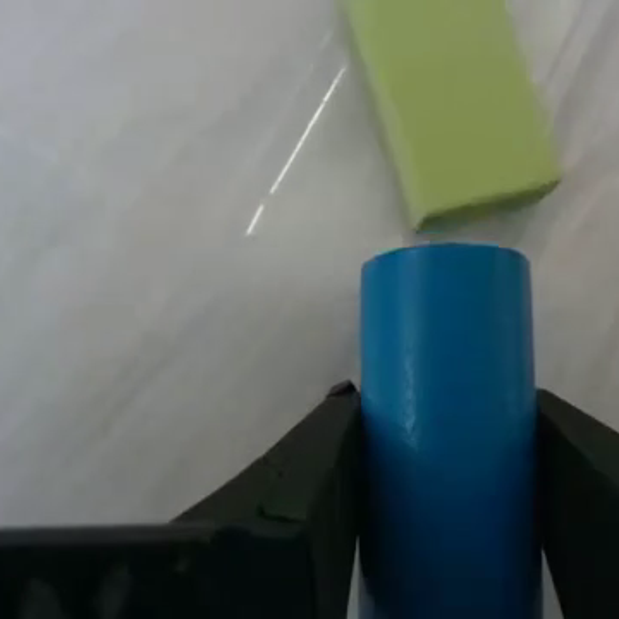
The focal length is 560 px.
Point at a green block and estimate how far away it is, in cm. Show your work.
Pixel: (451, 102)
Edge pixels: (379, 118), (528, 69)
Apparent size = √((528 - 379)² + (118 - 69)²) = 157 px
Physical size ≈ 3.2 cm
Depth = focal length × physical size / apparent size = 560 × 3.2 / 157 = 11.4 cm
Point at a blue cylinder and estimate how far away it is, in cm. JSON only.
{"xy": [447, 432], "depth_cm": 8.2}
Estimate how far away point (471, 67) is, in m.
0.111
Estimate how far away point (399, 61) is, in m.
0.111
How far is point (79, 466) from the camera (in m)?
0.107
